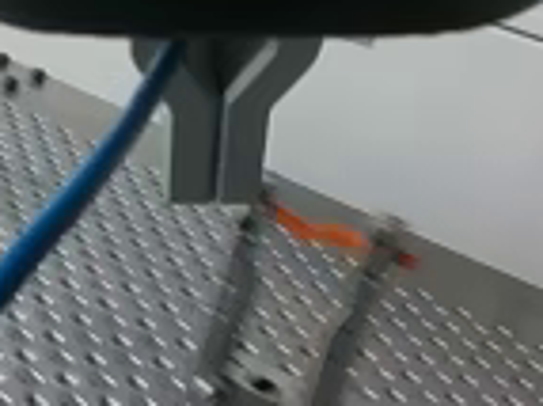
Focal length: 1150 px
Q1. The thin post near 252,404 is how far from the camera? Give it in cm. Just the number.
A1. 23.7

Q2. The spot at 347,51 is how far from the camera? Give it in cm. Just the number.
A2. 112.3

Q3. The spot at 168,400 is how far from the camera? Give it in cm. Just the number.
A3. 44.2

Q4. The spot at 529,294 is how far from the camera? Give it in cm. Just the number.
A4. 61.9

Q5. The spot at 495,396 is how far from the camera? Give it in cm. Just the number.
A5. 51.6

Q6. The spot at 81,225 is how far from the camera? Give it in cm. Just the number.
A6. 55.1

